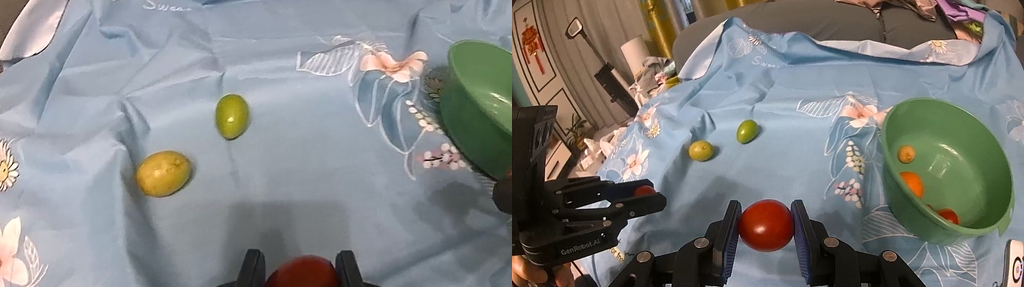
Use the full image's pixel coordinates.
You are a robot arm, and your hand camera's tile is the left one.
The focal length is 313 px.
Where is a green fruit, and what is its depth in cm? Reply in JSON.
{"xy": [230, 115], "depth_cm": 27.2}
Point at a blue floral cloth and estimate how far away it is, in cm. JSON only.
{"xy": [302, 63], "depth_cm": 33.1}
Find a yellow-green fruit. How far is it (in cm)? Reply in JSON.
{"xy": [164, 173], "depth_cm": 22.7}
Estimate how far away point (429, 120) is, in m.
0.286
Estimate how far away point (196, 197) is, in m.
0.247
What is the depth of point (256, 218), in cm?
24.2
